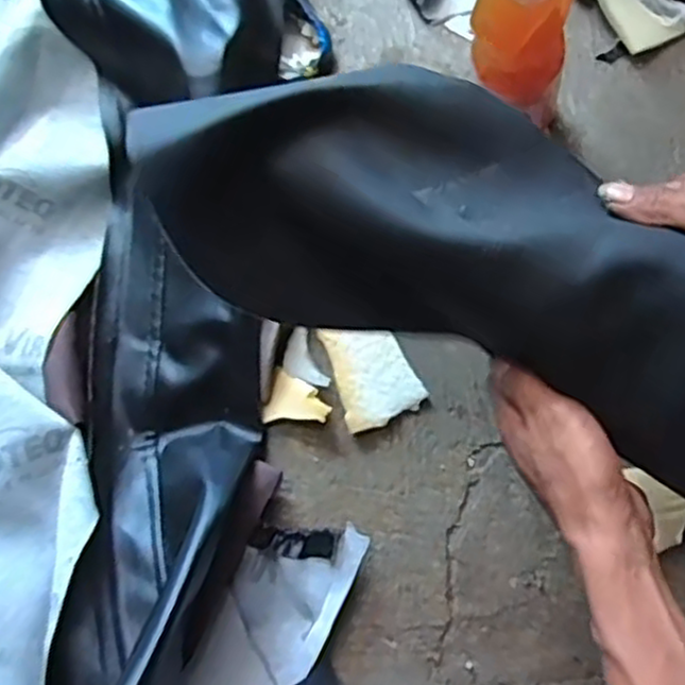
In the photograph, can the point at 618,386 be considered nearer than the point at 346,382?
Yes

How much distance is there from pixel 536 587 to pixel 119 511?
30.6cm

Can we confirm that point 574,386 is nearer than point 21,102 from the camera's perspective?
Yes

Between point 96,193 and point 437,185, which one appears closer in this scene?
point 437,185

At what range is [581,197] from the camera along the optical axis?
411mm

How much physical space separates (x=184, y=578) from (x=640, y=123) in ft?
1.55

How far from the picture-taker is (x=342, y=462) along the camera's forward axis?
23.54 inches

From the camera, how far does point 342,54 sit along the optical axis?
636 mm

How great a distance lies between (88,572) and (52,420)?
0.11 meters

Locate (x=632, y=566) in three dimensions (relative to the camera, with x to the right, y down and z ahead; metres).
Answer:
(0.152, 0.115, 0.386)

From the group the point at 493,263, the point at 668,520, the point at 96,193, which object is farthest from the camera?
the point at 96,193

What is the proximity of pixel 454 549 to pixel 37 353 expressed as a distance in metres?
0.33

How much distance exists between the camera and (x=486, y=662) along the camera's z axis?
1.847 feet

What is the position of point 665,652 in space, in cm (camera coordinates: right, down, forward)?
(15.8, 14.9, 36.3)

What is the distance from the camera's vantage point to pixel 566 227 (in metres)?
0.40

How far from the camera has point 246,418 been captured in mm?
610

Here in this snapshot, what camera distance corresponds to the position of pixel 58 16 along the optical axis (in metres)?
0.61

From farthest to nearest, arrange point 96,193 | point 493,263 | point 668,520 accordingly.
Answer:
point 96,193 > point 668,520 > point 493,263

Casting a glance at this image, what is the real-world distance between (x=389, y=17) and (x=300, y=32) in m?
0.08

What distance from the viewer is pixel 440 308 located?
437mm

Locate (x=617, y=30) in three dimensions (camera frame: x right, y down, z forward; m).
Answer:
(0.227, -0.258, 0.577)

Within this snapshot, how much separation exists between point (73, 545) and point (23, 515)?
0.158 feet

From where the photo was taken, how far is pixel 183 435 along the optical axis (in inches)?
23.94
